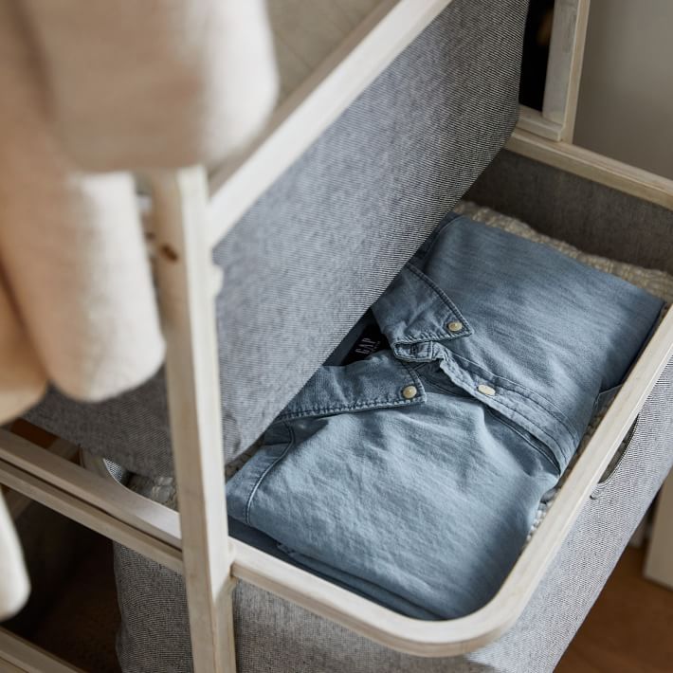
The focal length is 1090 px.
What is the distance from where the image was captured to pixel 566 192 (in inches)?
44.4

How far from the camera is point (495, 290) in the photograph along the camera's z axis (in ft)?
3.32

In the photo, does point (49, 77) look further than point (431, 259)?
No

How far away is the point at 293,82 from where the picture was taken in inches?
27.8

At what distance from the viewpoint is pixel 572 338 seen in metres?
0.97

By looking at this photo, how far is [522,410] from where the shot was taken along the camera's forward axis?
91 centimetres

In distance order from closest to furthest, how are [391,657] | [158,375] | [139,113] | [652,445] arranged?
[139,113]
[158,375]
[391,657]
[652,445]

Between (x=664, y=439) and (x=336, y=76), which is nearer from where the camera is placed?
(x=336, y=76)

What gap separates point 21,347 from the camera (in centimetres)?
52

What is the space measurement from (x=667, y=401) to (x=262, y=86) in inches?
26.6

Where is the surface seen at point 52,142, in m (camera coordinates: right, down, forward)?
(-0.11, -0.08, 0.44)

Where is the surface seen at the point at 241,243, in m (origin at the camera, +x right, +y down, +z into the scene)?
(-0.05, -0.05, 0.62)

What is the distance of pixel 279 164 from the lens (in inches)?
24.6

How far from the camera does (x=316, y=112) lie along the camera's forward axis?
646 mm

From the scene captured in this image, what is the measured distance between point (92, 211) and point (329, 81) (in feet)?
0.86

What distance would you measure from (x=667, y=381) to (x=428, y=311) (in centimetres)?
22

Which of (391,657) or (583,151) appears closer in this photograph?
(391,657)

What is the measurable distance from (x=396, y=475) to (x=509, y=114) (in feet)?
1.14

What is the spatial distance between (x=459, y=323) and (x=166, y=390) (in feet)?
1.26

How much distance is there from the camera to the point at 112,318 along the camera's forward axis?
474 millimetres

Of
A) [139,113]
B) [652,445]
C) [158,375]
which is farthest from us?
[652,445]

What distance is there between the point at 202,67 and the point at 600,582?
2.38ft

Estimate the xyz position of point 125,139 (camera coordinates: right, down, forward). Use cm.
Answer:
(-8, -7, 39)
